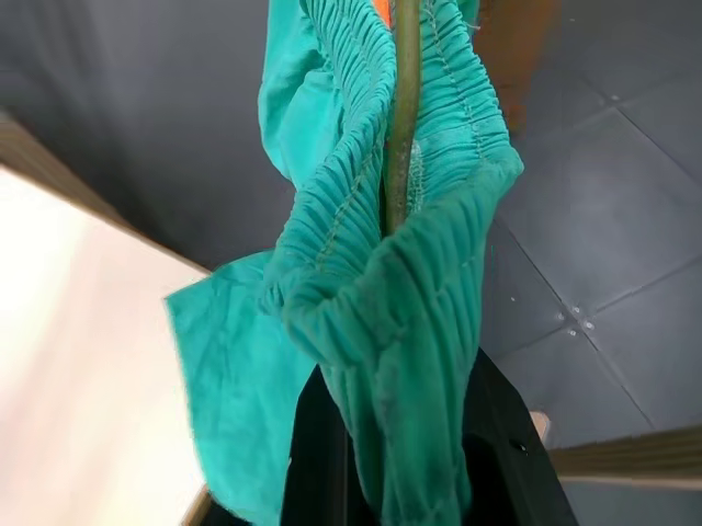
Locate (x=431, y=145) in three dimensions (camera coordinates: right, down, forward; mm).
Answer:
(18, -25, 90)

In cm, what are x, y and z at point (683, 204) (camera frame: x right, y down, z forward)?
(74.6, -13.0, 94.2)

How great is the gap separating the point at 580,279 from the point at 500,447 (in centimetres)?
96.1

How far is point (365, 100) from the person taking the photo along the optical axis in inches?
3.56

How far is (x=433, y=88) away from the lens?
0.300ft

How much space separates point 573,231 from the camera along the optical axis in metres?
0.946

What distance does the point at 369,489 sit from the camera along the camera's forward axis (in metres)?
0.060

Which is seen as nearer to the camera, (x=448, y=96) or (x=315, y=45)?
(x=448, y=96)

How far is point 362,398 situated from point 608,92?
1302mm

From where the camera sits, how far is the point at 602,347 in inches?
33.79

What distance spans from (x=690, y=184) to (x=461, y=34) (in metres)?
1.152

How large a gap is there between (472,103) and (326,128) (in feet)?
0.168

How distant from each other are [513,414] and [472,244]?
1.07 inches

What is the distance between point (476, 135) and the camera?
0.287ft

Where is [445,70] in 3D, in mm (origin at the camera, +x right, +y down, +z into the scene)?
(22, -42, 93)

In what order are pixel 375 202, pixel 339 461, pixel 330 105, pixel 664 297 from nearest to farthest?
pixel 339 461, pixel 375 202, pixel 330 105, pixel 664 297

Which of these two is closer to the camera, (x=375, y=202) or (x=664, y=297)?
(x=375, y=202)

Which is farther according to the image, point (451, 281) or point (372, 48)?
point (372, 48)

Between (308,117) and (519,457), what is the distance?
11.7 centimetres

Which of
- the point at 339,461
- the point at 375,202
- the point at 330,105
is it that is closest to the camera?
the point at 339,461

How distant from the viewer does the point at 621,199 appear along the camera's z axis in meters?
0.963

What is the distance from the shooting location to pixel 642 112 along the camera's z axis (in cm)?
104.9

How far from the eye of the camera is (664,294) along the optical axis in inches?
34.91
